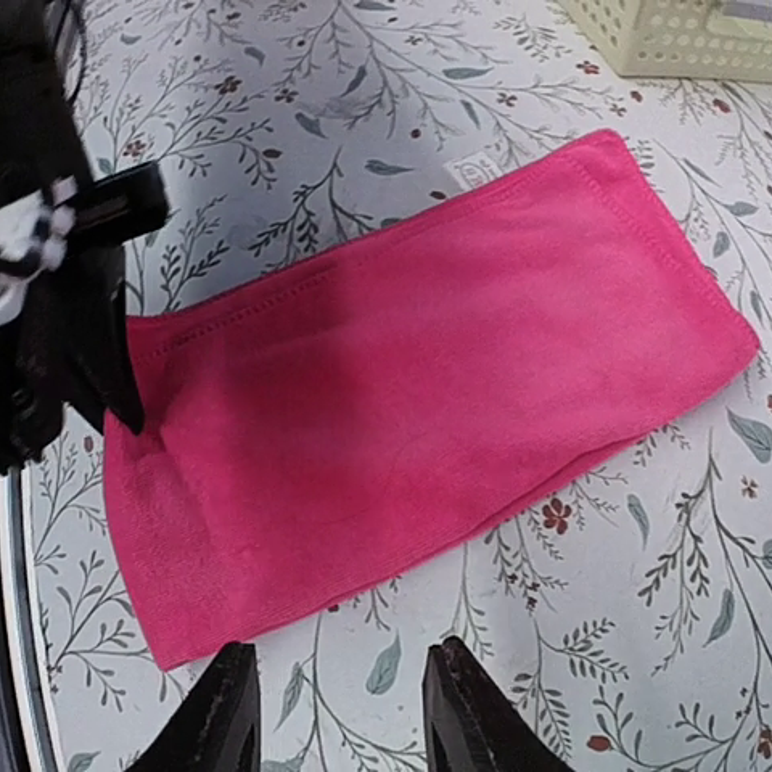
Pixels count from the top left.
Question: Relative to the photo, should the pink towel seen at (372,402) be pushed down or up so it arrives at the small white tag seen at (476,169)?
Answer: up

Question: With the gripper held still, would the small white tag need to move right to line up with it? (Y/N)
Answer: N

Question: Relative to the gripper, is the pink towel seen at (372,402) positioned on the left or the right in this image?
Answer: right

